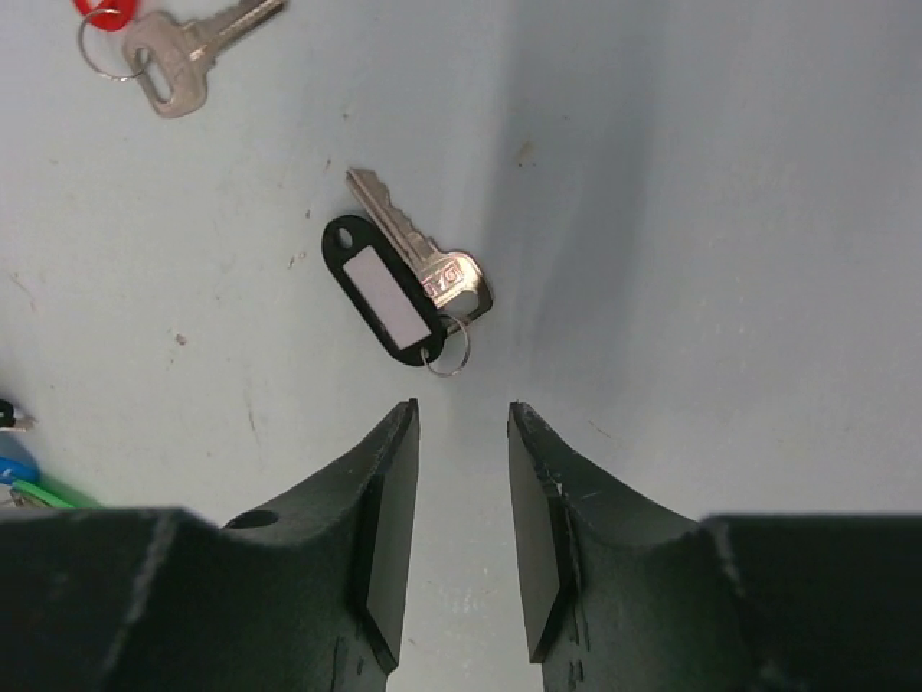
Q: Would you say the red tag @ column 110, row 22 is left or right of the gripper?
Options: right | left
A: left
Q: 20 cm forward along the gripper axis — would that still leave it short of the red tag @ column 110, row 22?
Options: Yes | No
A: No
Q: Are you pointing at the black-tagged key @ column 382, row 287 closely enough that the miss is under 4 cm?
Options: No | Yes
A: Yes
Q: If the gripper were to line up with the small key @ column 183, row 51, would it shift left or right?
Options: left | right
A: left
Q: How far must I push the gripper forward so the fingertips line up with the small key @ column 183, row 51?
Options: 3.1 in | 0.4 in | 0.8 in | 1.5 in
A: 3.1 in
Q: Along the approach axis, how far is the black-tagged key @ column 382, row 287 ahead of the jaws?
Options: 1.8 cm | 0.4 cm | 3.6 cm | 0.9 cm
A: 3.6 cm
